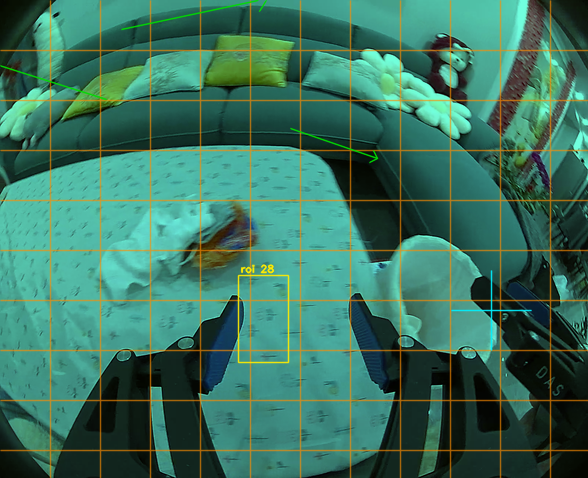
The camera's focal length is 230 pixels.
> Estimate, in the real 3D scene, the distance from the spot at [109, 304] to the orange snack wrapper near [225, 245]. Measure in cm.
19
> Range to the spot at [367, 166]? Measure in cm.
131
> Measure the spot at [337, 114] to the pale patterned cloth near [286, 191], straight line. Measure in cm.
66
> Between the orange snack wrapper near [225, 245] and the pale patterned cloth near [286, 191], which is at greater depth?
pale patterned cloth
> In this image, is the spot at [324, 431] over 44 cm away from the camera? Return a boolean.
false
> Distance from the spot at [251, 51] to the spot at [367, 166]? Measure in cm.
96
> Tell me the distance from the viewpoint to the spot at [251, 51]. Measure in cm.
82
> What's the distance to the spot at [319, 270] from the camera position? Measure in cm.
31
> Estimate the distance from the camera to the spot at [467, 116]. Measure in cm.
102
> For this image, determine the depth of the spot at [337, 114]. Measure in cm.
84
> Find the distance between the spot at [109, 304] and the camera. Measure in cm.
21
